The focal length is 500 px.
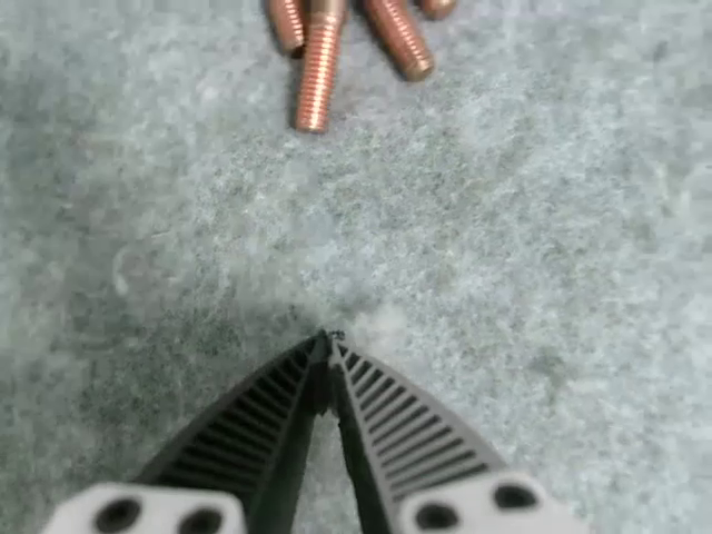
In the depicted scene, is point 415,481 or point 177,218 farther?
point 177,218

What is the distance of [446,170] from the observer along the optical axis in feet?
0.444

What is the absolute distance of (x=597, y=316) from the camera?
0.425ft

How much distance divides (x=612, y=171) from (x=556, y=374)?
0.055 meters

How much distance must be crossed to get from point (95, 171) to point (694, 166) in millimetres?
162

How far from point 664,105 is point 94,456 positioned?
0.179 metres

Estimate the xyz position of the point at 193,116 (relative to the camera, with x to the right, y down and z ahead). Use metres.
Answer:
(-0.046, -0.042, 0.141)

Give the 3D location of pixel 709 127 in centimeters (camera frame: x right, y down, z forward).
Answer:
(9.2, -3.6, 13.1)

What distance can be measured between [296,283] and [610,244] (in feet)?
0.272

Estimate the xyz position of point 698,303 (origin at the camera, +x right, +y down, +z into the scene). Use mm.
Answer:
(87, 10, 128)

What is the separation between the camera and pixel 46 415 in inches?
5.45

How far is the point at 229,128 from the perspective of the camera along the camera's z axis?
0.140 m

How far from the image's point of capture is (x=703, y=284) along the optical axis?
0.420ft

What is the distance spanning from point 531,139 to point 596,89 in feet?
0.071

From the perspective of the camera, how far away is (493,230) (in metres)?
0.133

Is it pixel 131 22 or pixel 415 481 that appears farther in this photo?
pixel 131 22

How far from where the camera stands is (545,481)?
127 mm

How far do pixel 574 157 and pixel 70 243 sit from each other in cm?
14.0

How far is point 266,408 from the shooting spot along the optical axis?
0.335 feet

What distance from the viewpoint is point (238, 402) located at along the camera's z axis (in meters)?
0.101
